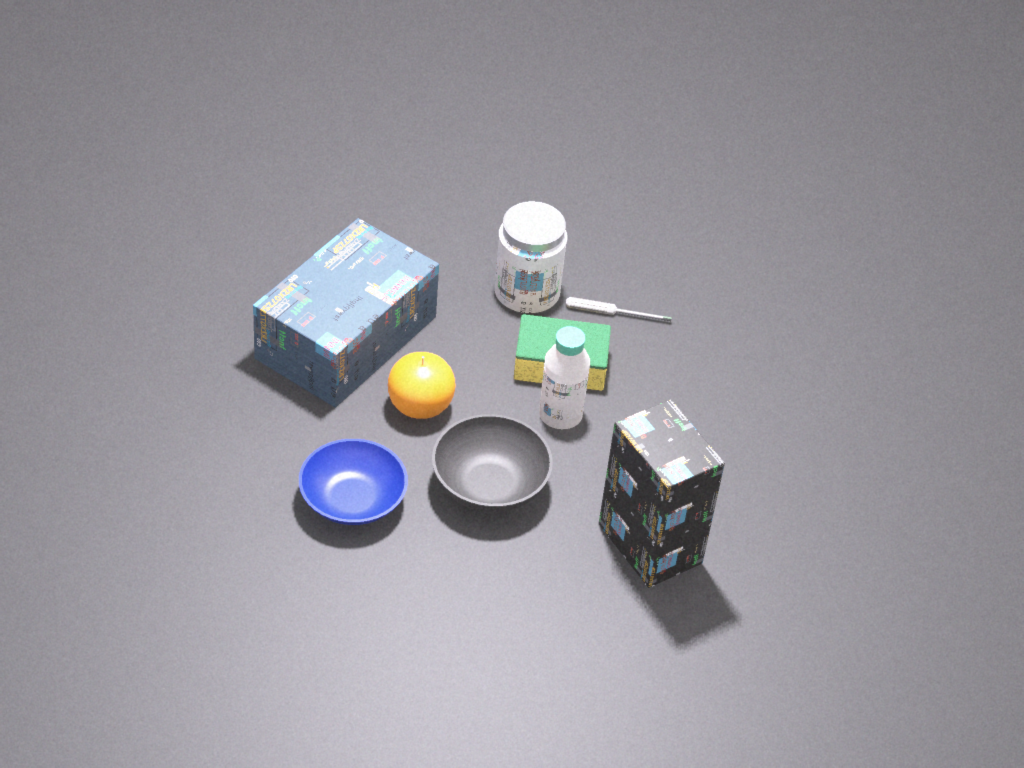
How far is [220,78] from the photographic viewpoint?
2583 millimetres

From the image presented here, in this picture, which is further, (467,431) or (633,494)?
(467,431)

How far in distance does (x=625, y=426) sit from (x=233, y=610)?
0.42 m

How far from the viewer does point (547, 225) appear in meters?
2.28

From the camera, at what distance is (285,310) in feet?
7.22

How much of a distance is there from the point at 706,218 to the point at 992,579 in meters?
0.58

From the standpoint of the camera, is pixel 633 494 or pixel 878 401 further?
pixel 878 401

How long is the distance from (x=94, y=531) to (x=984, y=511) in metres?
0.92

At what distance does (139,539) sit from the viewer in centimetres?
208.9

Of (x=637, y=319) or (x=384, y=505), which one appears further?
(x=637, y=319)

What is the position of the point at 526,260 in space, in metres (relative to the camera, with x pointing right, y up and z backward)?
(0.016, 0.135, -2.276)

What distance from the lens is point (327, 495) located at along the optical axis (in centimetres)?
213.9

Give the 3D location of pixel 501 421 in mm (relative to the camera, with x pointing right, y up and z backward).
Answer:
(-11, -39, -2184)

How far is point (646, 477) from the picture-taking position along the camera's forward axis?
200.8 cm

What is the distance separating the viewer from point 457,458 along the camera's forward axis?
2.18m

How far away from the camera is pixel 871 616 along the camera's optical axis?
2087 mm

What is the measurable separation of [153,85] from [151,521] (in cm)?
68.8
